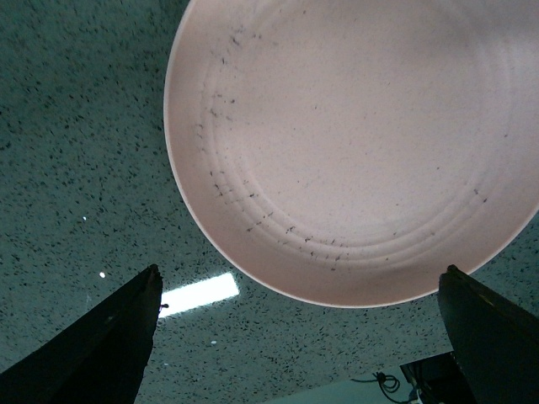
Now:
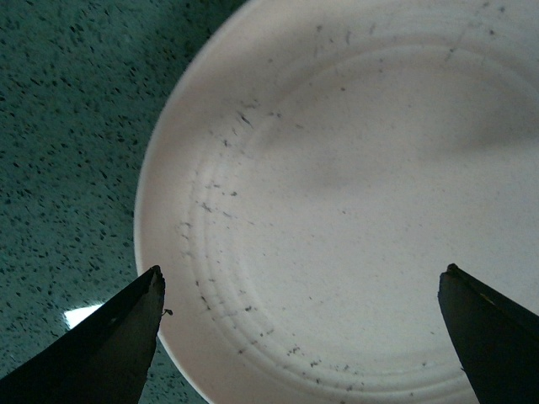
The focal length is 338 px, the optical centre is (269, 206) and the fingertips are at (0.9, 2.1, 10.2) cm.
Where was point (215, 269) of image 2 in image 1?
[224, 163]
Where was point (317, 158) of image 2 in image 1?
[291, 67]
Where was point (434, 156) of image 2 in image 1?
[378, 57]
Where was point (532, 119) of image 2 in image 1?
[449, 21]
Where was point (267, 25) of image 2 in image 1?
out of view
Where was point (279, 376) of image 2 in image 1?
[281, 250]
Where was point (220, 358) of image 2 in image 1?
[234, 233]
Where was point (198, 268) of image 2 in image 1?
[211, 161]
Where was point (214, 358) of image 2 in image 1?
[229, 233]
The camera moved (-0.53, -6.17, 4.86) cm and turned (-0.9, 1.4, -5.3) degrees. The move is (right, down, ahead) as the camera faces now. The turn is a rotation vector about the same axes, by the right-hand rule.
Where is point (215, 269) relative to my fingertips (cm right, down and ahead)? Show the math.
In image 1: (224, 163)
Lens distortion: small
Corrected for the turn = (224, 163) rotated by (0.9, -1.4, 5.3) degrees = (220, 153)
Shift in y = 153 - 269 = -116 px
Pixels from centre = 153 - 206 = -53 px
Depth = (focal length · move down - pixels from centre · move ahead) / shift = (338 · (-6.17) - (-53) · 4.86) / (-116) = (-2085.46 - (-257.58)) / (-116) = -1827.88 / (-116) = 15.8 cm
Right of the camera = (x - centre x) · depth / focal length = (215 - 269) · 15.8 / 338 = -2.5 cm
Down from the camera = (y - centre y) · depth / focal length = (269 - 206) · 15.8 / 338 = 2.9 cm
From the fingertips = (right, down, depth) - fingertips = (-2.5, 2.9, 15.8) - (0.9, 2.1, 10.2) = (-3.4, 0.8, 5.6) cm
Between the fingers? no
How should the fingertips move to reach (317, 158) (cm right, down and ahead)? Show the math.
In image 1: (291, 67)
Lens distortion: small
Corrected for the turn = (291, 67) rotated by (0.9, -1.4, 5.3) degrees = (296, 63)
Shift in y = 63 - 158 = -95 px
Pixels from centre = 63 - 206 = -143 px
Depth = (focal length · move down - pixels from centre · move ahead) / shift = (338 · (-6.17) - (-143) · 4.86) / (-95) = (-2085.46 - (-694.98)) / (-95) = -1390.48 / (-95) = 14.6 cm
Right of the camera = (x - centre x) · depth / focal length = (317 - 269) · 14.6 / 338 = 2.1 cm
Down from the camera = (y - centre y) · depth / focal length = (158 - 206) · 14.6 / 338 = -2.1 cm
From the fingertips = (right, down, depth) - fingertips = (2.1, -2.1, 14.6) - (0.9, 2.1, 10.2) = (1.2, -4.2, 4.4) cm
Between the fingers? no
